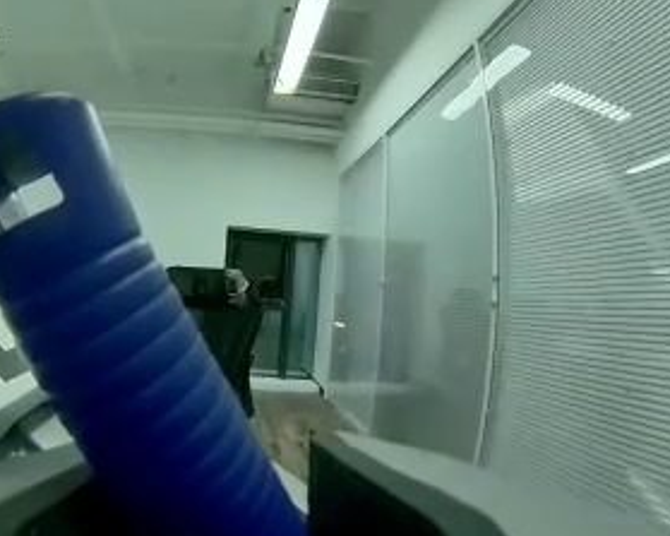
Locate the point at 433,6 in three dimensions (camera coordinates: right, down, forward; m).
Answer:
(0.814, -1.868, 2.347)

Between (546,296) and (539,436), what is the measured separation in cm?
52.8

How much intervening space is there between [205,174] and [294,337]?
2348 millimetres

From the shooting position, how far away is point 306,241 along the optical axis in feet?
14.938

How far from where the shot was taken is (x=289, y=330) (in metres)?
4.605

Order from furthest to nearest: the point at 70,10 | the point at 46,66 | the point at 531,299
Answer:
the point at 46,66
the point at 70,10
the point at 531,299

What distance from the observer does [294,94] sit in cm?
389.1

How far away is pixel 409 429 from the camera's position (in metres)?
2.301

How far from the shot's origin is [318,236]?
447.9 cm

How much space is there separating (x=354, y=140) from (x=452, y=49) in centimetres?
206.8

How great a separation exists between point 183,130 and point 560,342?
413.2cm

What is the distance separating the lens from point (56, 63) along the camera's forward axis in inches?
119.50

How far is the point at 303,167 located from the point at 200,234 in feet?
4.889

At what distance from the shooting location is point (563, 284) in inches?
53.12

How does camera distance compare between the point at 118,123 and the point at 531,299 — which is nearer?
the point at 531,299

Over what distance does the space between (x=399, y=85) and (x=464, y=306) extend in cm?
199.5

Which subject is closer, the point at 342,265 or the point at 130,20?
the point at 130,20

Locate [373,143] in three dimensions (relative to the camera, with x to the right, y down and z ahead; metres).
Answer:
(0.412, -1.230, 3.559)

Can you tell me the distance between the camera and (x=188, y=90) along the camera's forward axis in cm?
375.2

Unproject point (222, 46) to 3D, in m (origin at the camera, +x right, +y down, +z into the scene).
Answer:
(-1.107, -2.411, 3.378)

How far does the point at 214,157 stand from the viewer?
13.105 feet

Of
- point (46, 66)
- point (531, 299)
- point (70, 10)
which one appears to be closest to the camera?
point (531, 299)
